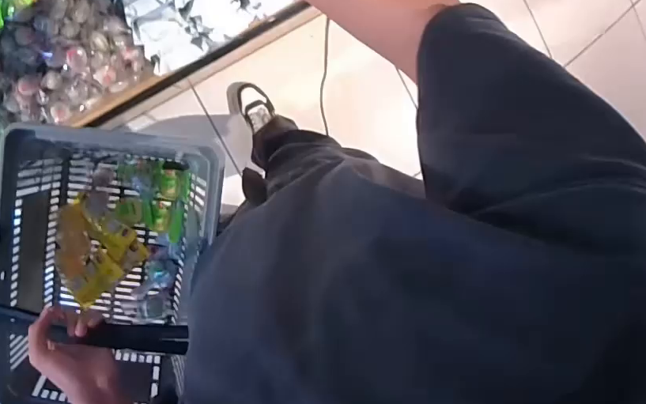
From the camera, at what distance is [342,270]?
0.306 meters

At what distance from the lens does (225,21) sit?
2.560 feet

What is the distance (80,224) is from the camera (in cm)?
82.0

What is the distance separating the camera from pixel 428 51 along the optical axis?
0.337 metres

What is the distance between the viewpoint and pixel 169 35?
76.1 centimetres

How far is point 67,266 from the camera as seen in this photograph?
2.737ft

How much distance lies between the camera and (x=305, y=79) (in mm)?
1549

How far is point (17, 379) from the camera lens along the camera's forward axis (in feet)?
2.132

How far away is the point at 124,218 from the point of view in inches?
33.22
